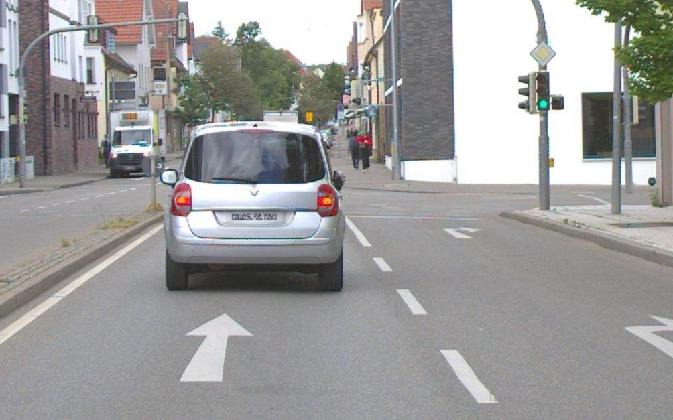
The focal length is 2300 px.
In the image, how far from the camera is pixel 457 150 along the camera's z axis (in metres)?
78.4

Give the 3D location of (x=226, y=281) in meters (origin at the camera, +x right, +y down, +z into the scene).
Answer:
(-0.99, 0.64, 20.70)

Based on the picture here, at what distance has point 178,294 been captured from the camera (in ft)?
73.2

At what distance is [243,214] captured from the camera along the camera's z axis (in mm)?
20297

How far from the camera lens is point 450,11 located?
78.3 m

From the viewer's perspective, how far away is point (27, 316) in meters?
18.3

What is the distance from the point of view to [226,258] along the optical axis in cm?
2030

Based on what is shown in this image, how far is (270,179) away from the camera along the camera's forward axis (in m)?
20.4

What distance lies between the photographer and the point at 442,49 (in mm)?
78321

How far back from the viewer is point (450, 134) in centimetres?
7843
